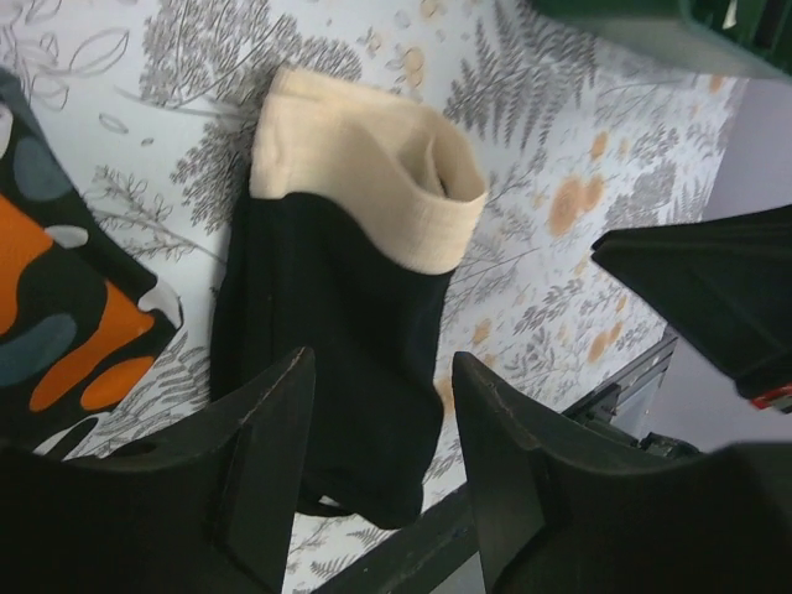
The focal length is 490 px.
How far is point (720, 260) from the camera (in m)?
0.187
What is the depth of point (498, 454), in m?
0.087
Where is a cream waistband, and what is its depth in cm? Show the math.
Position in the image: (355, 145)
Endpoints: (261, 114), (478, 216)
Apparent size = √((478 - 261)² + (216 - 114)²) = 240 px
Physical size ≈ 8.4 cm
Distance from the camera = focal length × physical size / apparent size = 490 × 8.4 / 240 = 17.1 cm
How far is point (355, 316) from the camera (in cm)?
22.8
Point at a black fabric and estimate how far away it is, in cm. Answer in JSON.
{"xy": [309, 284], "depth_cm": 21.3}
